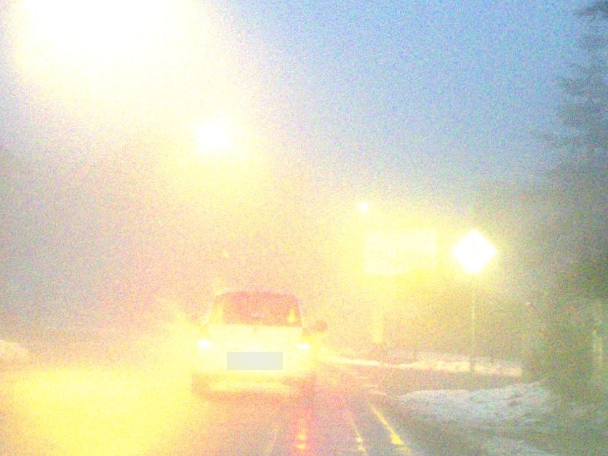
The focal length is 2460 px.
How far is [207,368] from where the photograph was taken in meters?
30.6

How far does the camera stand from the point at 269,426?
99.8 feet

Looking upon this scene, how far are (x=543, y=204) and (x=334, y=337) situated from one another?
3.43 metres

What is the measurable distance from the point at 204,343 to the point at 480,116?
4.73m

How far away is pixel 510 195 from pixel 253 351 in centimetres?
411

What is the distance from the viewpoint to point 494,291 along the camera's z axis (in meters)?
32.0

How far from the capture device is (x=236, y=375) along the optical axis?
3055 centimetres

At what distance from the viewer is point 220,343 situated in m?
30.6

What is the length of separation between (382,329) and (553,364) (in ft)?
7.43

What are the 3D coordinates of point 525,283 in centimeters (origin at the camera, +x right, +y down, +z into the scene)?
(287, 71, 3195)

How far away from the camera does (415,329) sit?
32031 mm

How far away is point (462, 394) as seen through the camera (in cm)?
3183

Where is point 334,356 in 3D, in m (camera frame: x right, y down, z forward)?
(0.37, 1.58, 30.54)

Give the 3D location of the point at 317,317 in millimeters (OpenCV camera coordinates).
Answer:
(169, 1102, 30743)

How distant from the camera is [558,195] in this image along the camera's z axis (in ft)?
105

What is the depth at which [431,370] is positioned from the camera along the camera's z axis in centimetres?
3203
